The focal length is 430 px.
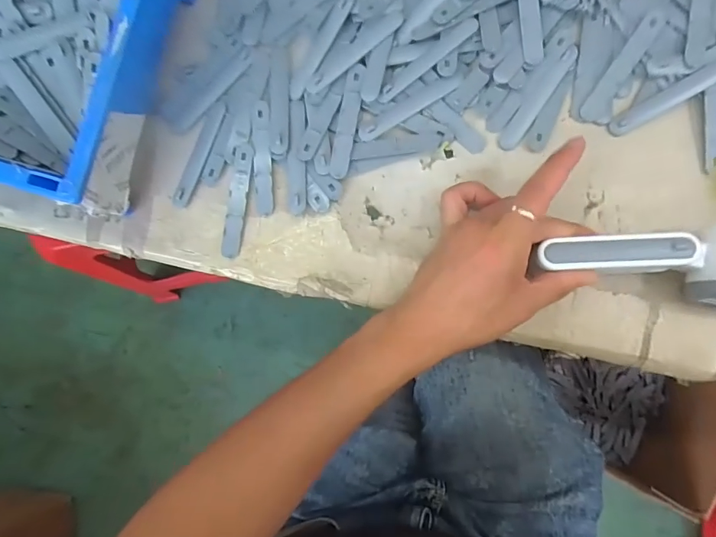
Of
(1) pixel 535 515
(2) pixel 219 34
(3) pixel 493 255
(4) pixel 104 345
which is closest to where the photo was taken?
(3) pixel 493 255

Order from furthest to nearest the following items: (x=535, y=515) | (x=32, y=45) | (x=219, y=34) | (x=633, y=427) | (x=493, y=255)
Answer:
(x=633, y=427) > (x=535, y=515) > (x=219, y=34) > (x=32, y=45) > (x=493, y=255)

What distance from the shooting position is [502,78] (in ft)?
1.111

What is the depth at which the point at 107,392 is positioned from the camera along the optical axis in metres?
1.048

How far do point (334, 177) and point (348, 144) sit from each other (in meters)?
0.029

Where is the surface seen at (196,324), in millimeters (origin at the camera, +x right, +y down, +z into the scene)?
(-394, 138, 1056)

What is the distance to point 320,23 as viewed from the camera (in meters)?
0.351

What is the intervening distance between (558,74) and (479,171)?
9.7 cm

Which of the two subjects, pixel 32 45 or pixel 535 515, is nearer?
pixel 32 45

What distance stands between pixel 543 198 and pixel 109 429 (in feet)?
3.670

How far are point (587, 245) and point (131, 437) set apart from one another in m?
1.108

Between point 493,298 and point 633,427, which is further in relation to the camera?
point 633,427

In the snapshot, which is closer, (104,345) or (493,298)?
(493,298)

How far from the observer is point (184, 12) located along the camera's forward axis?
1.204 ft

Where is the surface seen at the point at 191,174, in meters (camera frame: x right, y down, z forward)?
(-0.139, -0.078, 0.361)

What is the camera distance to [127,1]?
0.939 ft

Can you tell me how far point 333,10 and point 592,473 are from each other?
0.476m

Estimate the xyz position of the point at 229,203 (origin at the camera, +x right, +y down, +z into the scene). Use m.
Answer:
(-0.106, -0.054, 0.356)

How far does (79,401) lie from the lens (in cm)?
104.0

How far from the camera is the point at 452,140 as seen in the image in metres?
0.349

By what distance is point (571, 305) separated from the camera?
33.9 cm

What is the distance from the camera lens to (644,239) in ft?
0.973

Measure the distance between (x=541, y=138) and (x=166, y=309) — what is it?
960 mm
